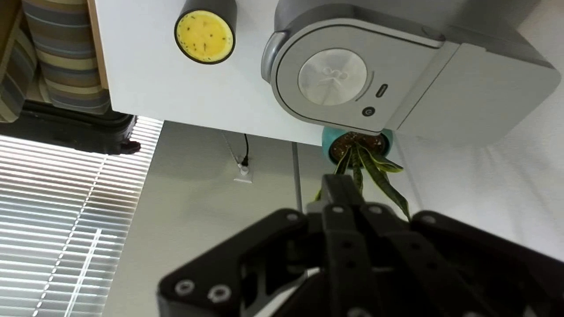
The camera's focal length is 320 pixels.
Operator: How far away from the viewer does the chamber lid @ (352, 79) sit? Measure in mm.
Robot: Somewhere near 292 millimetres.
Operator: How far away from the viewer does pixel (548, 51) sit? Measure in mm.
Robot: Somewhere near 600 millimetres.
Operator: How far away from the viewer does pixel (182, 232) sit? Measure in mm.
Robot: Somewhere near 1045 millimetres.
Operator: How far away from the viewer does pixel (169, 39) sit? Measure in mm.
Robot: Somewhere near 591 millimetres.
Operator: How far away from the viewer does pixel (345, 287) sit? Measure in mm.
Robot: Somewhere near 77 millimetres.
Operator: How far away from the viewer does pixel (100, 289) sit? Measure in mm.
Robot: Somewhere near 937 millimetres.
